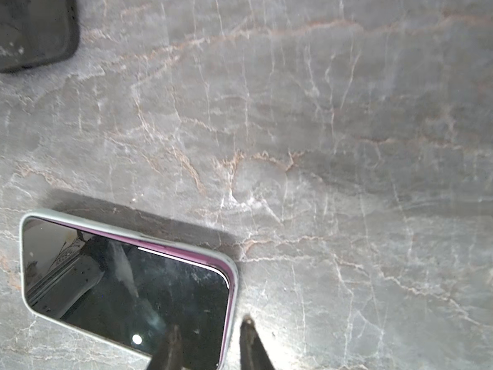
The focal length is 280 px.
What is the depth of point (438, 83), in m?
0.136
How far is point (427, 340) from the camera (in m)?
0.147
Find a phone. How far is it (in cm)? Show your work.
Pixel: (113, 283)
Endpoints: (110, 342), (137, 232)
Size in the image = sqrt((137 - 110)^2 + (342 - 232)^2) = 113 px
Actual size: about 7.6 cm
Depth = focal length * actual size / size in the image = 280 * 7.6 / 113 = 18.8 cm
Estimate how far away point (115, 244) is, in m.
0.176
